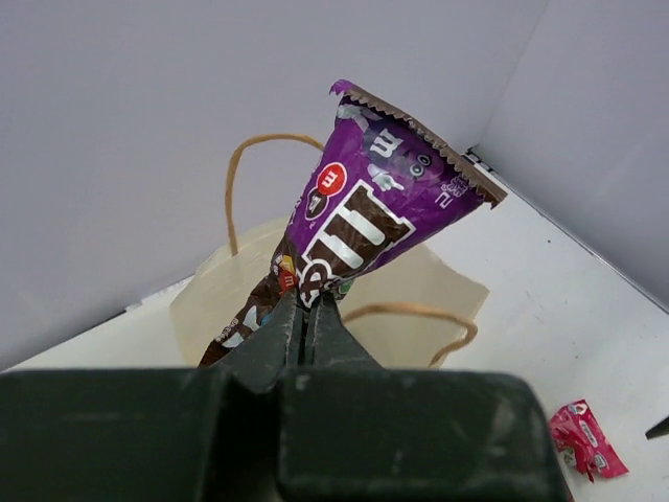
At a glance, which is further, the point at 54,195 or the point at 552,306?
the point at 552,306

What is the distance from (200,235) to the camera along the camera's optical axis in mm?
555

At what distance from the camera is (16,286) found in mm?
436

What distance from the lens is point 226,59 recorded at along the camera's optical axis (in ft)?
1.30

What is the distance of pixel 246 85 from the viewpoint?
0.43 metres

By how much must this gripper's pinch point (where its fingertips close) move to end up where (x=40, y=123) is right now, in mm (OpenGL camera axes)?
(-234, 126, -190)

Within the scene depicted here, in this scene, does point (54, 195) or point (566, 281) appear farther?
point (566, 281)

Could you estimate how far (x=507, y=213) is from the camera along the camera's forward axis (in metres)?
0.73

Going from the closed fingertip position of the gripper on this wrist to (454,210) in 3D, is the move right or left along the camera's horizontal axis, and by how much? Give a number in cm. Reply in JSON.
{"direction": "right", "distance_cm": 4.2}

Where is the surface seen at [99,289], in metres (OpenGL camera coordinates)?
(-0.286, -0.043, -0.513)

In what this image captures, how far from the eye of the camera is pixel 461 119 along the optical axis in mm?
739

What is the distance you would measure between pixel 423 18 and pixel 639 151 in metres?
0.40

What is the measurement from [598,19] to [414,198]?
69.0 centimetres

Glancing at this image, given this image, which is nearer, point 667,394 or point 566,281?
point 667,394

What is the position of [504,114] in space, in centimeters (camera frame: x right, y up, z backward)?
(33.9, 26.8, -77.7)

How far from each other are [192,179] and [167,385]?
1.564 feet

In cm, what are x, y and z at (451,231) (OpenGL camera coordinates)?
(21.0, 3.9, -69.3)

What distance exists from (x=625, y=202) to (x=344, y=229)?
2.400 ft

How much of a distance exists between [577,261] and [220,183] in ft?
1.93

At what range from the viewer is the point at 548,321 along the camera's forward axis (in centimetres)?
60.6

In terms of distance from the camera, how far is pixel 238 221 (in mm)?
581

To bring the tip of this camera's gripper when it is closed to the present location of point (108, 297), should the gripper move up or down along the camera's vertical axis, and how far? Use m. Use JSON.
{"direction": "down", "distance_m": 0.039}

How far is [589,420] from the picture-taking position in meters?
0.51

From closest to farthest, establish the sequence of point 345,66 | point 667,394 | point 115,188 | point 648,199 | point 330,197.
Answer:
point 330,197
point 115,188
point 345,66
point 667,394
point 648,199

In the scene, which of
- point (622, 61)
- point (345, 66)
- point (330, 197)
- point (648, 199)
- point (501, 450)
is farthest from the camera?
point (648, 199)

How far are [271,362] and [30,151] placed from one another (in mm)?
378

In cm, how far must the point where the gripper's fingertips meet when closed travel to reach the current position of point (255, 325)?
2.3
